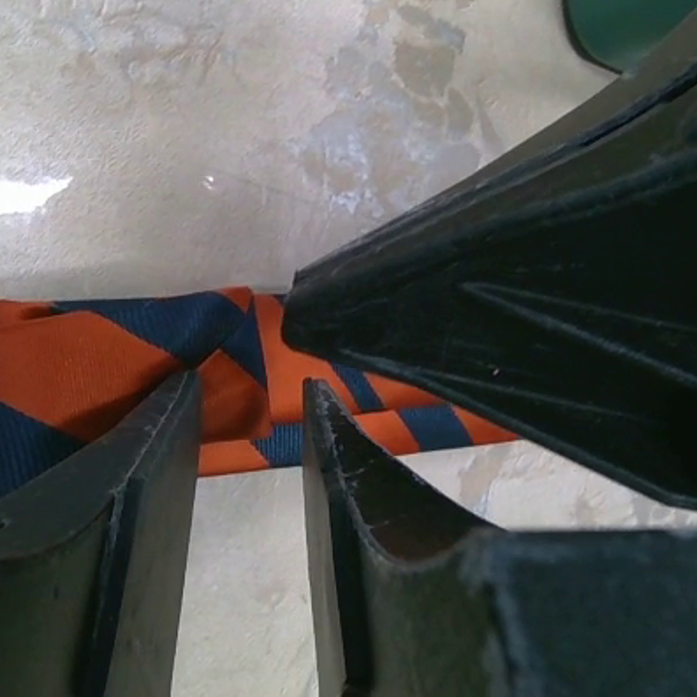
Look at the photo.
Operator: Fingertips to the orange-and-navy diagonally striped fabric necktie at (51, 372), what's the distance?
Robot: Approximately 41 mm.
